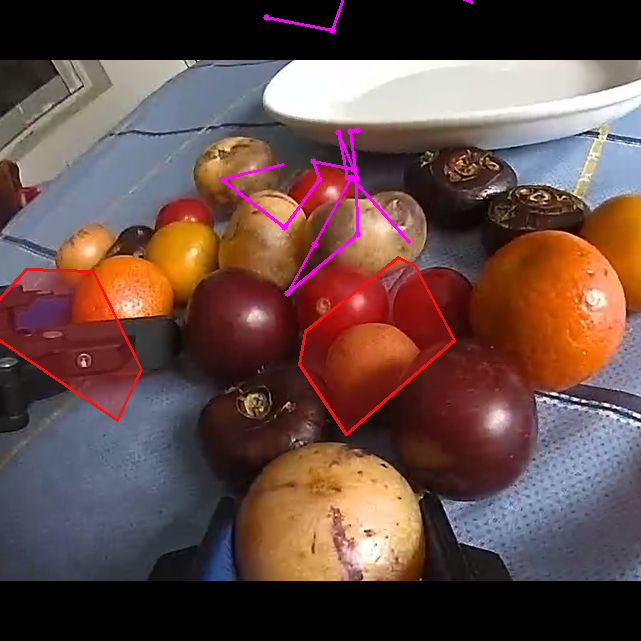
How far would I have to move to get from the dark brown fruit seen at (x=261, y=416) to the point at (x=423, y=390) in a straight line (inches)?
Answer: 1.9 in.
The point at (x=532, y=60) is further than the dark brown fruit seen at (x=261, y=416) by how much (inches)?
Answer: 6.4 in.
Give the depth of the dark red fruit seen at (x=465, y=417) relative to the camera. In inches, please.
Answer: 4.2 in.
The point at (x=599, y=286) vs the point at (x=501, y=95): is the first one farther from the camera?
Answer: No.
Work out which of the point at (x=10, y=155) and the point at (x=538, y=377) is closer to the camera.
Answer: The point at (x=538, y=377).
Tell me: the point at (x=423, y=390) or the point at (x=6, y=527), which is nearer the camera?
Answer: The point at (x=423, y=390).
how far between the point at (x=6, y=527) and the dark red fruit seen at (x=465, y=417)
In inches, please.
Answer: 6.8 in.
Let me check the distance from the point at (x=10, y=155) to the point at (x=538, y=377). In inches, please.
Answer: 56.7 in.
